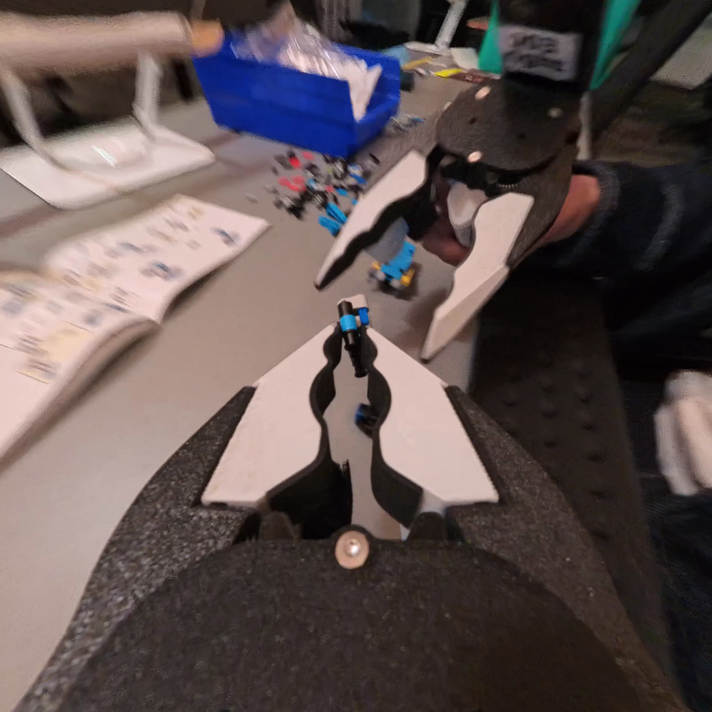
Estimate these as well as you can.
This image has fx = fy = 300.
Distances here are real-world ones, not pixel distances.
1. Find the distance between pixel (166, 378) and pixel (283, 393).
18.1 centimeters
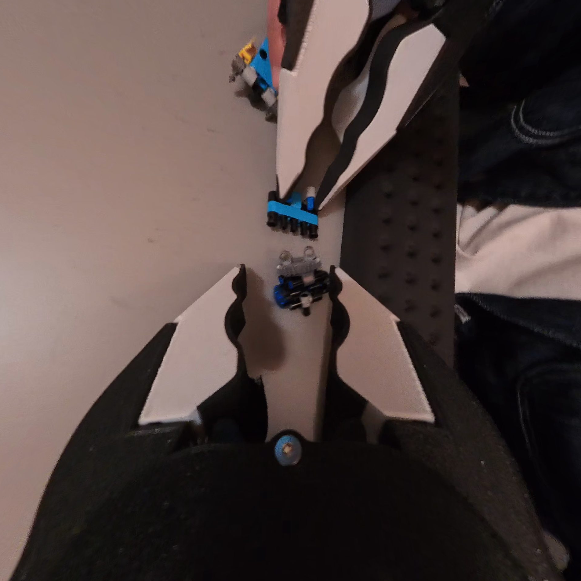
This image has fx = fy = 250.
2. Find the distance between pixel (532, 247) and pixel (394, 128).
19.3 centimeters
